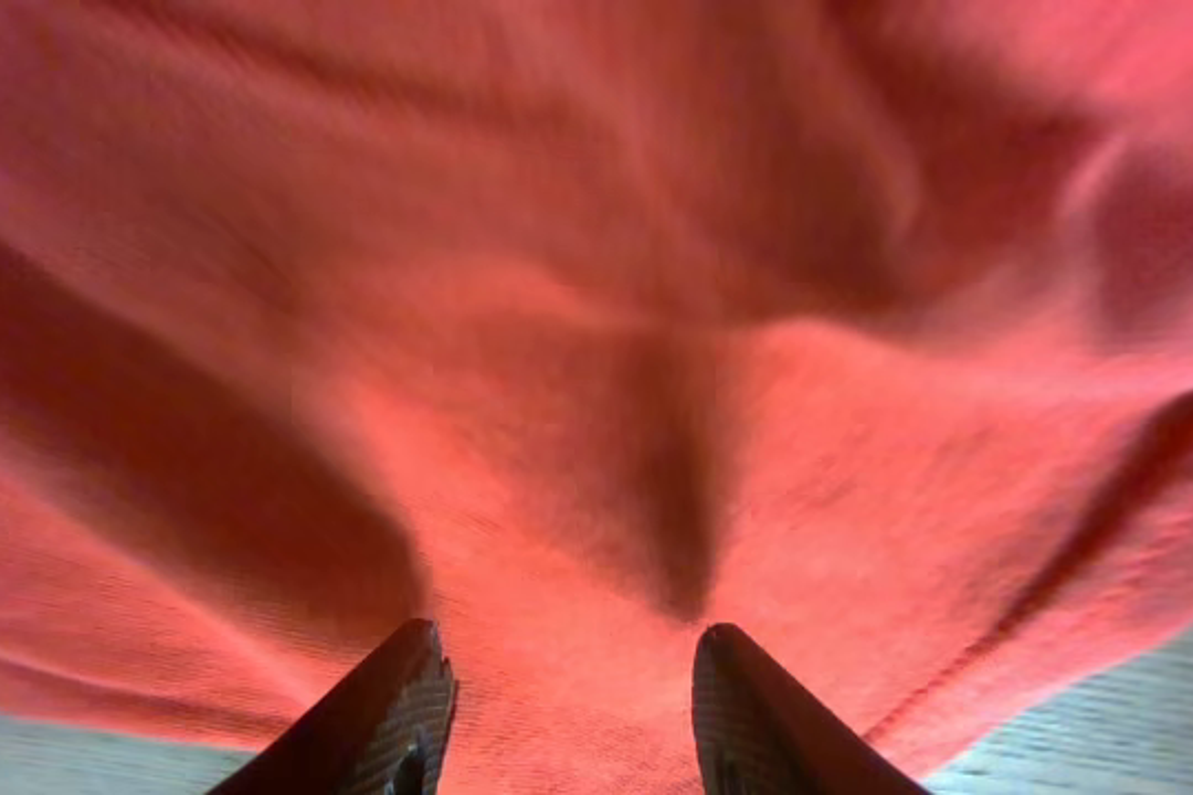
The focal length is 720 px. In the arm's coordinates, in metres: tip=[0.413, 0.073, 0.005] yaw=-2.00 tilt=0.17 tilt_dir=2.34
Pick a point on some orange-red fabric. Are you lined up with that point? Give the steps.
Orange-red fabric: pixel (582, 327)
Going straight down, the gripper lands at: (572, 588)
Gap right in the picture ≈ 0.001 m
Gap up in the picture ≈ 0.042 m
Picture right, in the arm's axes = (cos(yaw), sin(yaw)) = (cos(-2.00), sin(-2.00)) = (-0.416, -0.909)
Picture up, in the arm's axes = (-sin(yaw), cos(yaw)) = (0.909, -0.416)
Move = gap right × picture right + gap up × picture up = 0.001 × (-0.416, -0.909) + 0.042 × (0.909, -0.416) = (0.038, -0.018) m
Goal = tip + move = (0.413, 0.073) + (0.038, -0.018) = (0.451, 0.055) m
Distance to move = √(0.038² + (-0.018)²) = 0.042 m
Lined up (within 0.02 m)? 0.042 ≥ 0.02, so no
